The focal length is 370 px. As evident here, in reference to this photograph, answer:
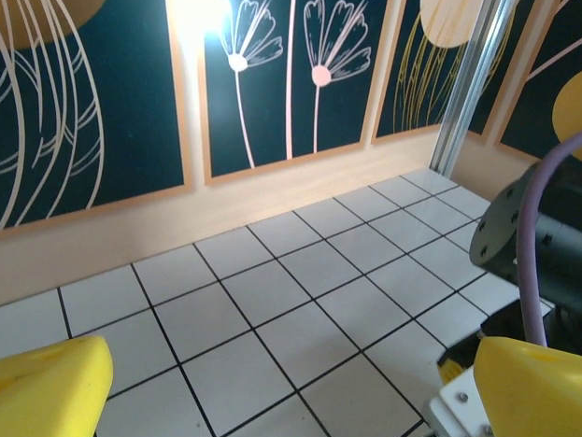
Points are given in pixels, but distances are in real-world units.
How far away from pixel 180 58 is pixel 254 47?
0.338 feet

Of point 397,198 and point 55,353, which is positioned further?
point 397,198

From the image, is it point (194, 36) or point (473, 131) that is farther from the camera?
point (473, 131)

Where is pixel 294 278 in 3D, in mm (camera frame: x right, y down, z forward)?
(6, 92, 562)

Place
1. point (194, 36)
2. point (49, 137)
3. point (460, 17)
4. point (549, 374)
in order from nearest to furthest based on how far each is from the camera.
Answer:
point (549, 374) < point (49, 137) < point (194, 36) < point (460, 17)

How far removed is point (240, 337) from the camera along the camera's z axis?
1.537 ft

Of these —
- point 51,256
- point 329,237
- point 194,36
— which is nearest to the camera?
point 194,36

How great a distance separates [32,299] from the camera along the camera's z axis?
1.604 feet

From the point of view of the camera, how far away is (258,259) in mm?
590

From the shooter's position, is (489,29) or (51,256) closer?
(51,256)

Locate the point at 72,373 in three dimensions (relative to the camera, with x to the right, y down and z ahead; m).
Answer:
(-0.047, 0.033, 0.078)

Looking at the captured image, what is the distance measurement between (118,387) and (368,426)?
27.6cm

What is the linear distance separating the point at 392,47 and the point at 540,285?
55.2 centimetres

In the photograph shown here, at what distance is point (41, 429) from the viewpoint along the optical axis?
0.226ft

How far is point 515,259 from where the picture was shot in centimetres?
19.2

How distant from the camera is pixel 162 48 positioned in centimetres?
42.9

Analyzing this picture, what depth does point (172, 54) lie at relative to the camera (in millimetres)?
439

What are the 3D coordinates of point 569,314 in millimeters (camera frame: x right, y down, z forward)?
(170, 59, 225)

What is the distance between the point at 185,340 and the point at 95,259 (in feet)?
0.608

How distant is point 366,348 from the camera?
18.51 inches

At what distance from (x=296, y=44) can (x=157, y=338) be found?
1.447 feet

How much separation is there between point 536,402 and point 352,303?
0.466 meters

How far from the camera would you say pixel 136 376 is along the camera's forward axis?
16.32 inches
